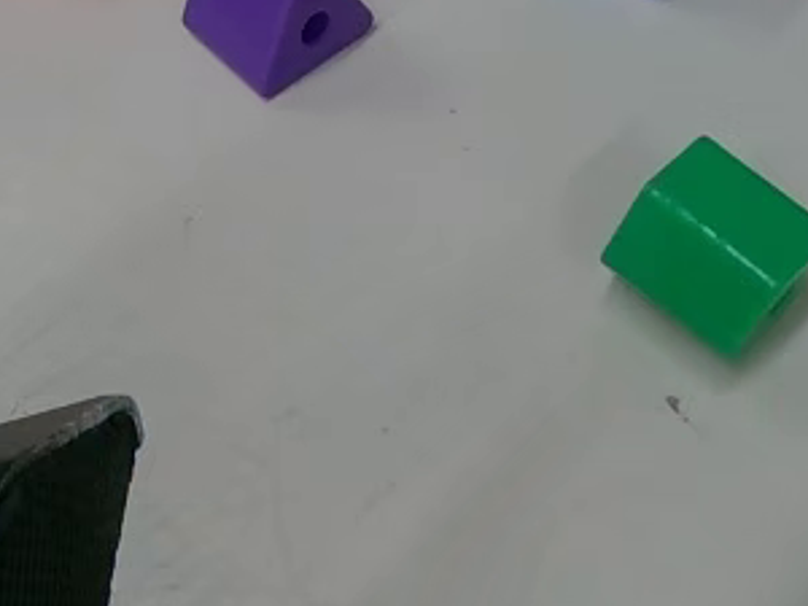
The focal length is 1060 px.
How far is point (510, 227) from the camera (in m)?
0.21
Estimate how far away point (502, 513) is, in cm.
18.2
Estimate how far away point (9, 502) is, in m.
0.07
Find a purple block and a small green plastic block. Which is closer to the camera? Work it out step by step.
Purple block: pixel (267, 4), depth: about 21.5 cm
Small green plastic block: pixel (715, 243), depth: about 18.1 cm
Depths: 18.1 < 21.5
Closer: small green plastic block
